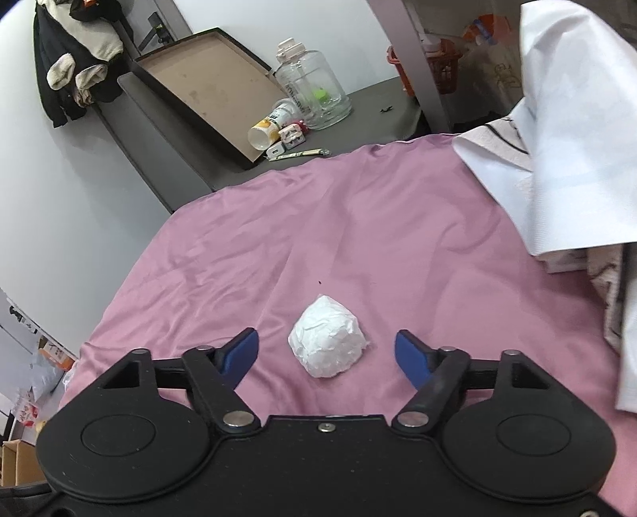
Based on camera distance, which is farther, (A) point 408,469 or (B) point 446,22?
(B) point 446,22

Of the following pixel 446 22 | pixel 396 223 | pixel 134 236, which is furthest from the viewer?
pixel 134 236

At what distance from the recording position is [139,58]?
0.464m

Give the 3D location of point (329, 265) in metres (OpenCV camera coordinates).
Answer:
(0.002, 0.002, 0.234)

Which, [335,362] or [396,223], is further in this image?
[396,223]

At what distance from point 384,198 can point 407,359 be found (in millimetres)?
172

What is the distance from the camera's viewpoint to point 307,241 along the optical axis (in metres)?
0.263

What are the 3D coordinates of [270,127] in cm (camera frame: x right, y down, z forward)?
(-12.3, -29.7, 60.2)

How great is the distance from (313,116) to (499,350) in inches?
24.28

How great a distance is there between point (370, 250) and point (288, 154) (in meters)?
0.384

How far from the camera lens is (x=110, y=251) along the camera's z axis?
1.150m

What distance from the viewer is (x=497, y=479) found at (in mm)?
35

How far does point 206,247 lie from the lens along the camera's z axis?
35.9cm

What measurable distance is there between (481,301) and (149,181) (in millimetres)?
1614

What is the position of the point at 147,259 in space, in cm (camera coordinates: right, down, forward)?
(-30.2, -0.4, 44.0)

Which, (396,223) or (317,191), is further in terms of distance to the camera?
(317,191)

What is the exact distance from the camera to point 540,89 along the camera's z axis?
14.1cm

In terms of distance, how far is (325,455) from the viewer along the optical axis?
0.047m

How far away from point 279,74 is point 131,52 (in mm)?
767

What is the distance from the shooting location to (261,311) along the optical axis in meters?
0.237

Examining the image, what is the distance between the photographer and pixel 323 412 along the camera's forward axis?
0.513 ft

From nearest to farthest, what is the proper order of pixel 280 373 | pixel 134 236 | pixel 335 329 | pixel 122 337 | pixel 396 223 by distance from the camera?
pixel 335 329 < pixel 280 373 < pixel 396 223 < pixel 122 337 < pixel 134 236

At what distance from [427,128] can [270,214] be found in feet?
1.109
